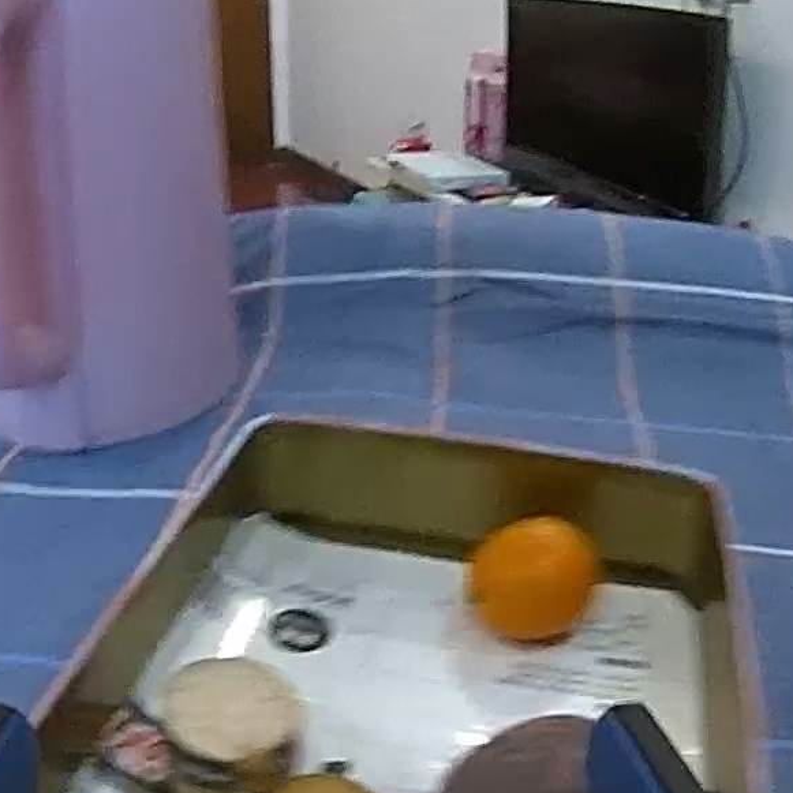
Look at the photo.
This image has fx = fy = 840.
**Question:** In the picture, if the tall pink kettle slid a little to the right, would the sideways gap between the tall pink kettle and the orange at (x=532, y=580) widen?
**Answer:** no

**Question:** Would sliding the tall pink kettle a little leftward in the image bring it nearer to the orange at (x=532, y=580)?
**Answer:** no

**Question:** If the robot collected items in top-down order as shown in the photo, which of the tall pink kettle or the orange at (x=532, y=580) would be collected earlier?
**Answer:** the tall pink kettle

